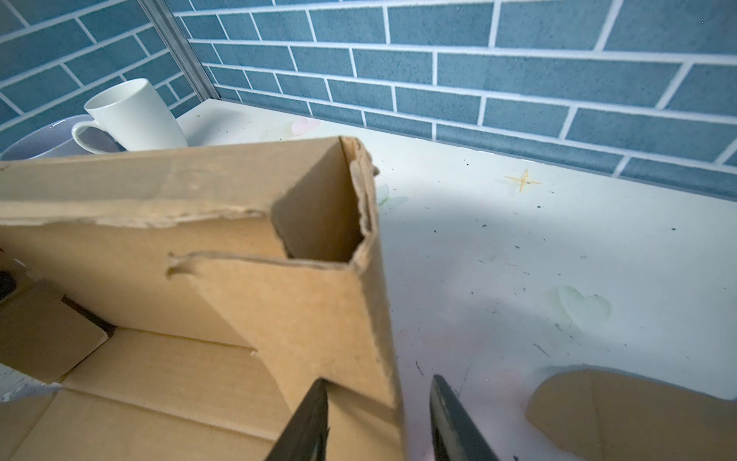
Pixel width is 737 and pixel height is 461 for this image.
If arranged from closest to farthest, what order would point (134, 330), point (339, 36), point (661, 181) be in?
point (134, 330), point (661, 181), point (339, 36)

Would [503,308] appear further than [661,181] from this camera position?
No

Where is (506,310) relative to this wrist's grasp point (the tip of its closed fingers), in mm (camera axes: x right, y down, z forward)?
(103, -1, 107)

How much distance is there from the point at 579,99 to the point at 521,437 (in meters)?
0.292

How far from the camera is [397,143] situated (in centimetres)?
35.6

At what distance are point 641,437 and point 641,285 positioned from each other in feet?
0.341

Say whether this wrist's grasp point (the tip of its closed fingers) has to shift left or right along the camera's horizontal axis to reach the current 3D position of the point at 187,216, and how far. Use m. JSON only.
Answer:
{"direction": "left", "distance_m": 0.047}

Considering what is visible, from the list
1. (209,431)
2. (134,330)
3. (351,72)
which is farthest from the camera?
(351,72)

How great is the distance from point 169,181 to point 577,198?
315 mm

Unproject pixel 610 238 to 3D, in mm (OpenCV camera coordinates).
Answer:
(204, -3, 224)

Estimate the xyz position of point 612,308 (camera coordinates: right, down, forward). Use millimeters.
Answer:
(174, 46, 190)

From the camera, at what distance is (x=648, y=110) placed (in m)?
0.241

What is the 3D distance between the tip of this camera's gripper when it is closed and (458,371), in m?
0.111

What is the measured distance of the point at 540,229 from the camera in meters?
0.241

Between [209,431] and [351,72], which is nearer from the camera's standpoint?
[209,431]

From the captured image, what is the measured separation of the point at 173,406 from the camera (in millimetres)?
193

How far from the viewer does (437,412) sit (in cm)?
7.8

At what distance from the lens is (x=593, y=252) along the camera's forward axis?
219mm

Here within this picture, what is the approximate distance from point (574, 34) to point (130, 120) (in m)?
0.517

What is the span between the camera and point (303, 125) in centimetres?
43.3

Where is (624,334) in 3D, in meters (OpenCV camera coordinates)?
(0.172, 0.060, 0.179)

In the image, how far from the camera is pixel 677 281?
19.5 cm

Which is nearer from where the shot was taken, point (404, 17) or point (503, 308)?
point (503, 308)

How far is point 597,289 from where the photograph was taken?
200mm

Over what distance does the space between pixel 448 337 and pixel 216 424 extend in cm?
17.5

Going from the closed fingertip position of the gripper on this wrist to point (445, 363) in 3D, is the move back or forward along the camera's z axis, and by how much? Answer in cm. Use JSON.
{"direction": "forward", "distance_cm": 9.1}

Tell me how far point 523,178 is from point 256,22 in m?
0.461
